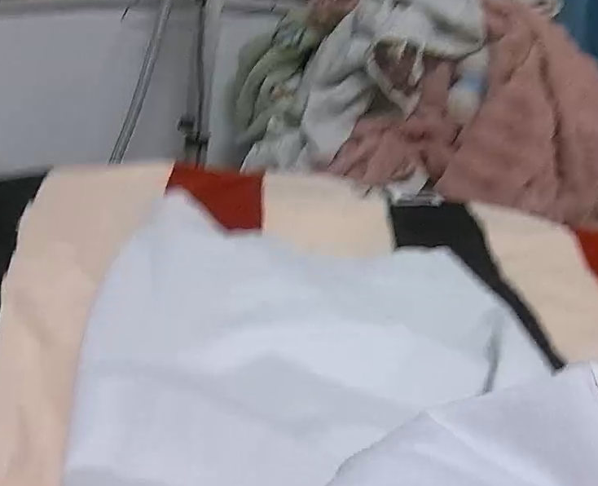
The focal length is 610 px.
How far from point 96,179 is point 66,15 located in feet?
3.674

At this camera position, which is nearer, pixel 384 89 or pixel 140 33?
pixel 384 89

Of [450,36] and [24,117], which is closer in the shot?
[450,36]

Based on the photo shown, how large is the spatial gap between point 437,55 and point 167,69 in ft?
2.012

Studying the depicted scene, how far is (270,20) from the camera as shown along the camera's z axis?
146.0cm

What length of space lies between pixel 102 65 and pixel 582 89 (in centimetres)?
112.2

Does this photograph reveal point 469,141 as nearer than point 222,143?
Yes

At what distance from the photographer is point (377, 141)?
3.814 ft

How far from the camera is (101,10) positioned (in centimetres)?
142.4

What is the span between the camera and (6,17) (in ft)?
4.542

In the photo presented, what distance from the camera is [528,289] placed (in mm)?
479

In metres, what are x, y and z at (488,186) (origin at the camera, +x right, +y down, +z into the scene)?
(0.330, -0.110, 1.044)

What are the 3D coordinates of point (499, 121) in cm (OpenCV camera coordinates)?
(35.5, -23.2, 105.4)

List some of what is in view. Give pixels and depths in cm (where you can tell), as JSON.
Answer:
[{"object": "striped bed cover", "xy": [24, 314], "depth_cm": 33.1}, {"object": "white T-shirt", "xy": [269, 355]}]

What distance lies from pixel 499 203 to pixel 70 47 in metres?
1.105

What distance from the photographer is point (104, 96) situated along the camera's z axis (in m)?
1.496

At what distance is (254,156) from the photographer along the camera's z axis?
49.37 inches

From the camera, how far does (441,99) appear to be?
1.159 meters
